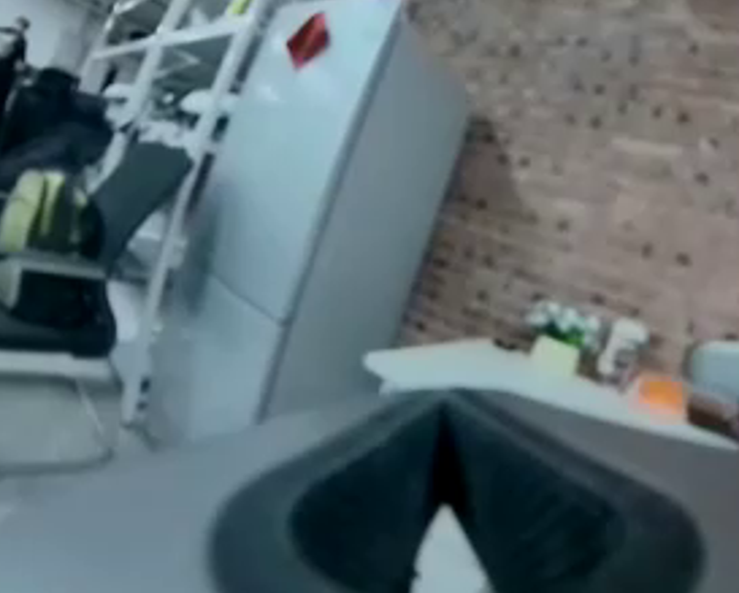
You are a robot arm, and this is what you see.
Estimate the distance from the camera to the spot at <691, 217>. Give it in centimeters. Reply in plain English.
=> About 87.7 centimetres from the camera.
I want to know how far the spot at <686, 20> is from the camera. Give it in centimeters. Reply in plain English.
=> Depth: 81.9 centimetres.
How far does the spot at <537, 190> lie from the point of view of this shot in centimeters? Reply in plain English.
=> I'd say 115.9 centimetres.
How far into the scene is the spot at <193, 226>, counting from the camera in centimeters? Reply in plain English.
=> Roughly 123.5 centimetres from the viewpoint.
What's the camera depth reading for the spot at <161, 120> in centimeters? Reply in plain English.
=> 140.7 centimetres or so.
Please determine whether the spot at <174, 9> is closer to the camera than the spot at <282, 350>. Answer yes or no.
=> no
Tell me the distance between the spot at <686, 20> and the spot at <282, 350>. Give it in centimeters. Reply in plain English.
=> Somewhere around 152.1 centimetres.
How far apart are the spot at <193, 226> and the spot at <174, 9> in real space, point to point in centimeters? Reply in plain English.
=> Around 131.3 centimetres, point to point.
